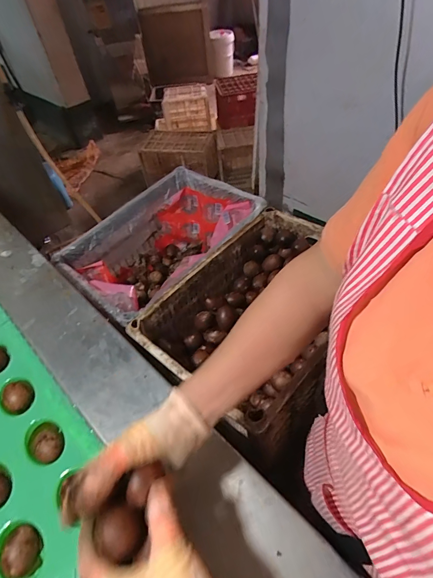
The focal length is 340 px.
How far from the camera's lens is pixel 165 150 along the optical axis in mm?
2137

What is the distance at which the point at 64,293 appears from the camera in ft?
2.10

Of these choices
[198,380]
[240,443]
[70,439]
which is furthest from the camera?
[240,443]

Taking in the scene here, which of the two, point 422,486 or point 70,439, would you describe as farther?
point 70,439

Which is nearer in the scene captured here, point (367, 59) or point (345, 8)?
point (345, 8)

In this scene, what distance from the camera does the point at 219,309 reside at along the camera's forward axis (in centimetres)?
72.1

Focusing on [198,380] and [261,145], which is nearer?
[198,380]

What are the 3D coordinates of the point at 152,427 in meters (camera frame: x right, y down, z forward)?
(-0.063, 0.135, 0.338)

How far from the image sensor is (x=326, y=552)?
0.37 meters

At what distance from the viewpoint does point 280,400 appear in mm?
501

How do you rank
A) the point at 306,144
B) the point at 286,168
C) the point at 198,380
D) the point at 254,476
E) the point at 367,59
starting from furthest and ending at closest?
the point at 286,168 > the point at 306,144 > the point at 367,59 > the point at 254,476 > the point at 198,380

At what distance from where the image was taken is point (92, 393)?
1.654ft

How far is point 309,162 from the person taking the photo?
139.5 centimetres

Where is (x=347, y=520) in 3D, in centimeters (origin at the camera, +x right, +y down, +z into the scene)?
(14.2, 25.0, 37.4)

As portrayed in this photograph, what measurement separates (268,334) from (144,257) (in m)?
0.67

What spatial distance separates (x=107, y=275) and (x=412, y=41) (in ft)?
3.21

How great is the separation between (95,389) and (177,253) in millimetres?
567

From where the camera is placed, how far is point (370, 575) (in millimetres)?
356

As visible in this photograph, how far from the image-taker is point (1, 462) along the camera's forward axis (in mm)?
480

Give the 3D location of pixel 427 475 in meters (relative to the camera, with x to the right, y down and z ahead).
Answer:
(0.117, 0.103, 0.192)

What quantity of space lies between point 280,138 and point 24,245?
110.0cm

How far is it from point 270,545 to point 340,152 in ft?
4.23

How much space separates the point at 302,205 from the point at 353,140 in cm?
37.4
